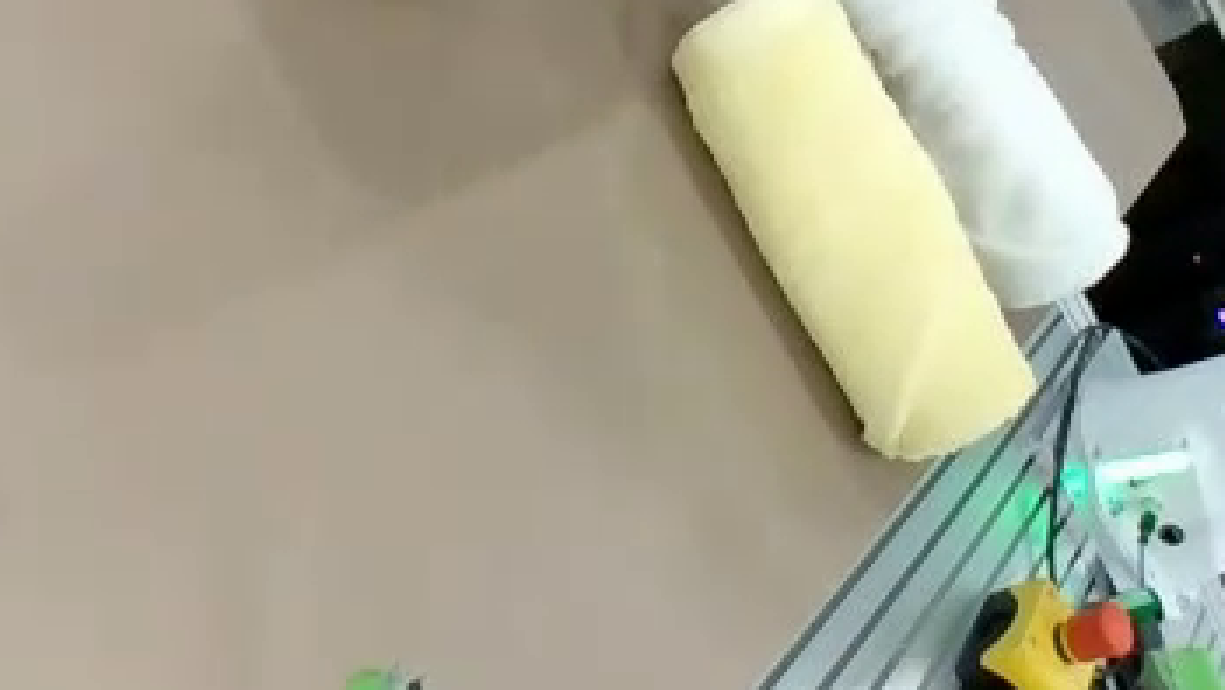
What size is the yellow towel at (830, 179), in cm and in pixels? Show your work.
Physical size ≈ 20.7 cm
Edge pixels: (733, 6), (976, 440)
Apparent size = √((976 − 733)² + (440 − 6)²) = 497 px
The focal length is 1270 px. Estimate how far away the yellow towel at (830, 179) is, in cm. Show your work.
Distance from the camera = focal length × physical size / apparent size = 1270 × 20.7 / 497 = 52.9 cm
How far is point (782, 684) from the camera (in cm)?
69.1
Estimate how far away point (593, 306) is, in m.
0.47
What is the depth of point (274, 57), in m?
0.39
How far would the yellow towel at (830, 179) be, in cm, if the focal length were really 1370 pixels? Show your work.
Distance from the camera = focal length × physical size / apparent size = 1370 × 20.7 / 497 = 57.1 cm
